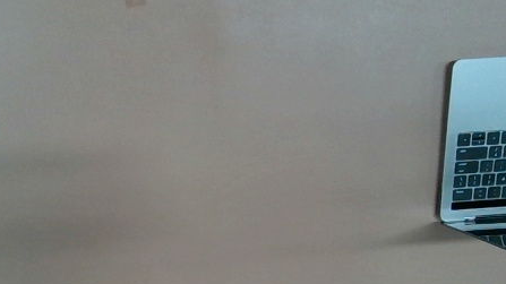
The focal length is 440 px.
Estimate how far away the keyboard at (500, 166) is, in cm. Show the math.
Physical span ≈ 10.0 cm
Endpoints: (499, 131), (503, 205)
Apparent span = √((503 − 499)² + (205 − 131)²) = 74 px
Depth = focal length × physical span ÷ apparent span = 440 × 10.0 ÷ 74 = 59.5 cm
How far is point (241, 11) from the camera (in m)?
0.518
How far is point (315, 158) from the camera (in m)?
0.564
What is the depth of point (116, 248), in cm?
59.1
